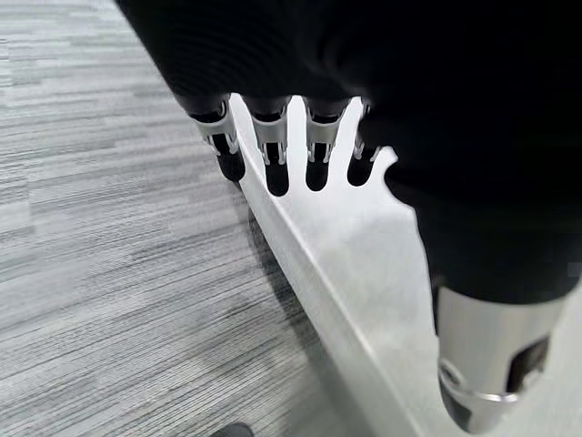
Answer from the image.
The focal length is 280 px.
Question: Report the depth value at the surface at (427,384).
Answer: Depth: 234 mm.

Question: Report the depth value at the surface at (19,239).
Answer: Depth: 483 mm.

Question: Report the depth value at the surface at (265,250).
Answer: Depth: 591 mm.

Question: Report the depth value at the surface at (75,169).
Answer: Depth: 586 mm.

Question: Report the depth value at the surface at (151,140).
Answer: Depth: 685 mm.

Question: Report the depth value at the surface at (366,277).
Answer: Depth: 278 mm.

